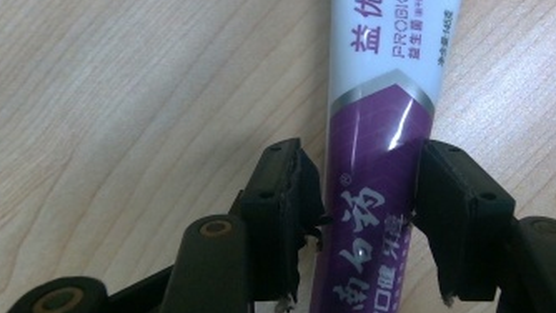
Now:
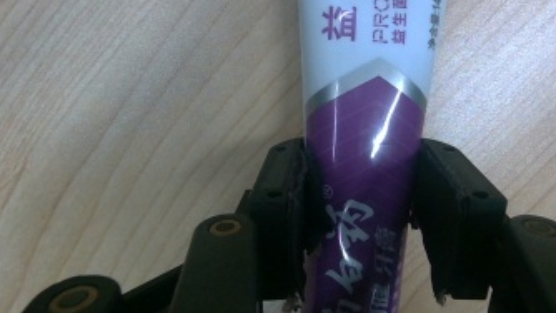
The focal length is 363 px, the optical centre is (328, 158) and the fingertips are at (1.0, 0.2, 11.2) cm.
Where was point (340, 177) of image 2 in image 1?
[358, 167]
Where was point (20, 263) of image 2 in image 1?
[57, 247]
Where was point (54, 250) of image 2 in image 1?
[88, 235]
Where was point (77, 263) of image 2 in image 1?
[108, 249]
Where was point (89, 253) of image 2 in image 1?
[120, 239]
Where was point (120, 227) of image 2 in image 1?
[151, 216]
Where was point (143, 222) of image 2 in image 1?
[172, 212]
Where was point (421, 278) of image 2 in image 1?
[424, 271]
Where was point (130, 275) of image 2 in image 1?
[155, 263]
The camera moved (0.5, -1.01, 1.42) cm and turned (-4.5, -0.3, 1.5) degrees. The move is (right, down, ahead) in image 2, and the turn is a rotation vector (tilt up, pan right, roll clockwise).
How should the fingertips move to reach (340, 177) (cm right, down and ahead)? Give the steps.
Same point in image 1: (358, 167)
Lens distortion: small
Without the rotation = (358, 167) rotated by (4.5, 0.3, -1.5) degrees = (360, 138)
Parallax in y = 138 − 177 = -39 px
Pixels from centre = 138 − 158 = -20 px
Depth = (focal length × move down − pixels from centre × move ahead) ÷ parallax = (363 × (-1.01) − (-20) × 1.42) ÷ (-39) = (-366.63 − (-28.4)) ÷ (-39) = -338.23 ÷ (-39) = 8.7 cm
Right of the camera = (x − centre x) × depth ÷ focal length = (340 − 328) × 8.7 ÷ 363 = 0.3 cm
Down from the camera = (y − centre y) × depth ÷ focal length = (177 − 158) × 8.7 ÷ 363 = 0.5 cm
Offset = (right, down, depth) − fingertips = (0.3, 0.5, 8.7) − (1.0, 0.2, 11.2) = (-0.7, 0.3, -2.5) cm
If I closed now, would that point be between the fingertips? yes
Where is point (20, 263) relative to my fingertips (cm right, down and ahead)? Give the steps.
Same point in image 1: (57, 247)
Lens distortion: small
Without the rotation = (57, 247) rotated by (4.5, 0.3, -1.5) degrees = (66, 224)
Parallax in x = 66 − 20 = 46 px
Pixels from centre = 66 − 328 = -262 px
Depth = (focal length × move right − pixels from centre × move ahead) ÷ parallax = (363 × 0.5 − (-262) × 1.42) ÷ 46 = (181.5 − (-372.04)) ÷ 46 = 553.54 ÷ 46 = 12.0 cm
Right of the camera = (x − centre x) × depth ÷ focal length = (20 − 328) × 12.0 ÷ 363 = -10.2 cm
Down from the camera = (y − centre y) × depth ÷ focal length = (263 − 158) × 12.0 ÷ 363 = 3.5 cm
Offset = (right, down, depth) − fingertips = (-10.2, 3.5, 12.0) − (1.0, 0.2, 11.2) = (-11.2, 3.3, 0.8) cm
If I closed now, would that point be between the fingertips? no
